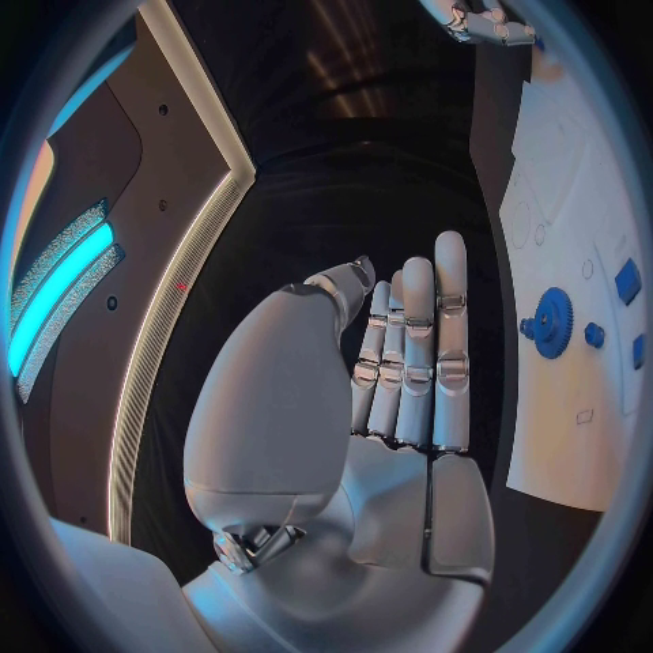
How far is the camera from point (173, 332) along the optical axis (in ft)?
3.75

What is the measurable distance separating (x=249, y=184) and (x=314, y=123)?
0.77 meters

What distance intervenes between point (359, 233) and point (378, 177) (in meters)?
0.32

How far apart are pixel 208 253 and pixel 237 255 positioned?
455 mm

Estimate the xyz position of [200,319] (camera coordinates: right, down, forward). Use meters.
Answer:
(-0.819, -0.043, 1.016)

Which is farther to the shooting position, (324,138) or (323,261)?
(324,138)

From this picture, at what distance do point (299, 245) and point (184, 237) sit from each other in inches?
43.87

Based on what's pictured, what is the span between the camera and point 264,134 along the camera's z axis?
116.7cm

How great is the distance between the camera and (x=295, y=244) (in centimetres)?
86.1

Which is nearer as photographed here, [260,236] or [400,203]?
[400,203]

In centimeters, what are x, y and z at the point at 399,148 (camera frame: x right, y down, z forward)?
(40.5, -82.2, 82.9)

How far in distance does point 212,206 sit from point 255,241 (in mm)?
697

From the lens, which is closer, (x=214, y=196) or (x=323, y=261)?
(x=323, y=261)

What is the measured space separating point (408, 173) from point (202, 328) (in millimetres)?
1343

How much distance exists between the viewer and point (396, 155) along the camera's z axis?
81.4 centimetres

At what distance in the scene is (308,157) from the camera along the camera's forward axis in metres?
1.14

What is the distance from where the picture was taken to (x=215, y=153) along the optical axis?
1.19 metres

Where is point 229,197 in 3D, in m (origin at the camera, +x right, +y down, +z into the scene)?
(-0.862, -0.898, 1.316)

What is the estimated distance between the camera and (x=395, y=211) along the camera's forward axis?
0.70 meters

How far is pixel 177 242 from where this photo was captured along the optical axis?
1.13 meters

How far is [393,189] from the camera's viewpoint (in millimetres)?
738
